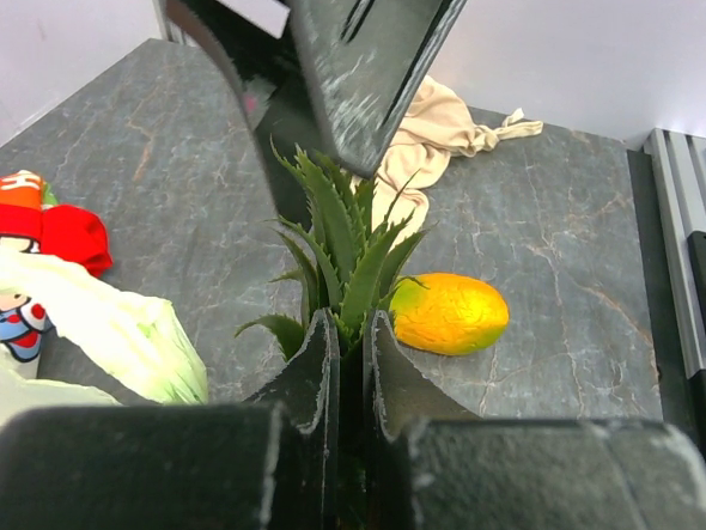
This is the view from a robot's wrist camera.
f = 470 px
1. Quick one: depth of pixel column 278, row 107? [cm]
19
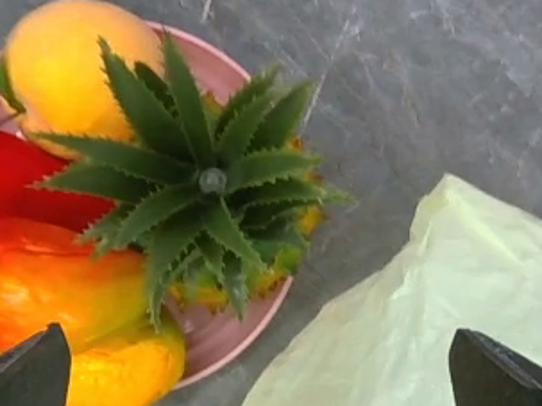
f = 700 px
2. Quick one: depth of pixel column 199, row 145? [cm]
25
